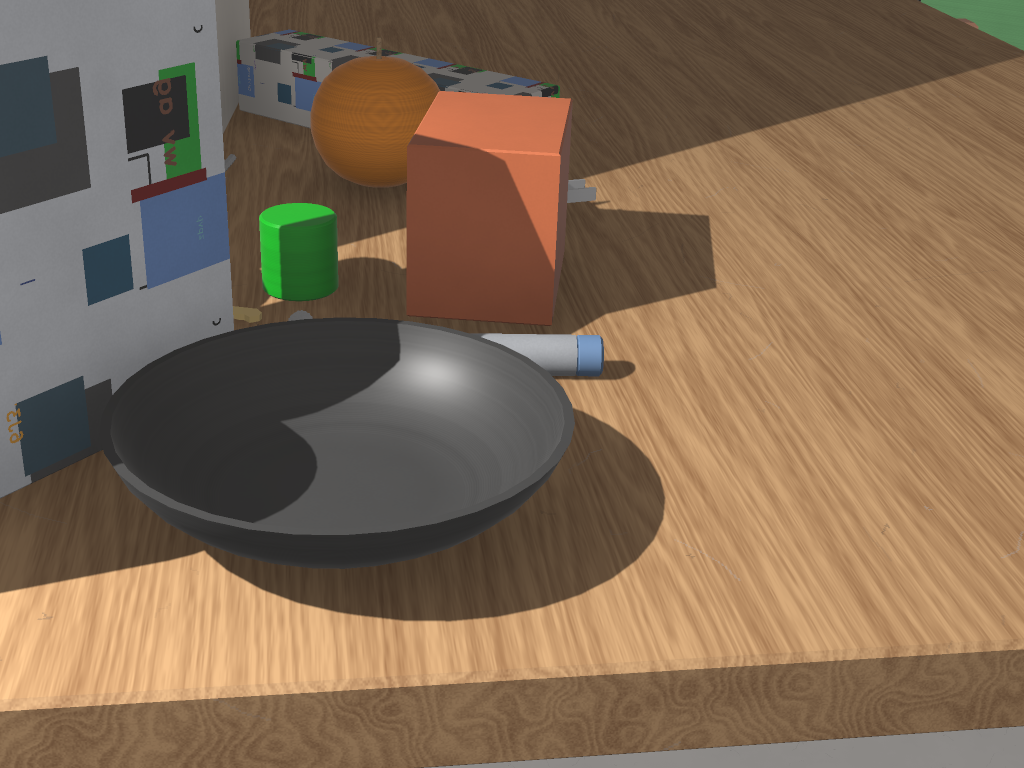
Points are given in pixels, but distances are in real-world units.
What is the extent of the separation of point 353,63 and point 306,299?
0.17 meters

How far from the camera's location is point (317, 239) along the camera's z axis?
0.54 m

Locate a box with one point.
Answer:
(488, 207)

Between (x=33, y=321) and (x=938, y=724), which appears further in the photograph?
(x=33, y=321)

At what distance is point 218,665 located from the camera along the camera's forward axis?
13.47 inches

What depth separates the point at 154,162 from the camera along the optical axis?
42.1 cm

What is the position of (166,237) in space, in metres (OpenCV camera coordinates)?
(-0.109, -0.046, 0.434)

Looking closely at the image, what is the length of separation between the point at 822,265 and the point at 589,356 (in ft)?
0.55

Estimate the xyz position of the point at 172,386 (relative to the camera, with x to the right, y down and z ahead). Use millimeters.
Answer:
(-105, 1, 427)

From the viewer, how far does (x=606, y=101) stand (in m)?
0.86

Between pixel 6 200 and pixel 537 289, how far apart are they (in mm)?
213

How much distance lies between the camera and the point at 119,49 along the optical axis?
0.40m

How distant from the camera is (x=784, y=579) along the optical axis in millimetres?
385

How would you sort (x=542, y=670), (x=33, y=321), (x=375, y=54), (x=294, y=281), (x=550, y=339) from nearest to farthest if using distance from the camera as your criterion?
(x=542, y=670) → (x=33, y=321) → (x=550, y=339) → (x=294, y=281) → (x=375, y=54)

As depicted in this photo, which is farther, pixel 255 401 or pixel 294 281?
pixel 294 281

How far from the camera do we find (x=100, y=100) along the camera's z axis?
1.305 feet

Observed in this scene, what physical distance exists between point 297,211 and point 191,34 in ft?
0.46

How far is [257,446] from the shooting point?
43.4 cm
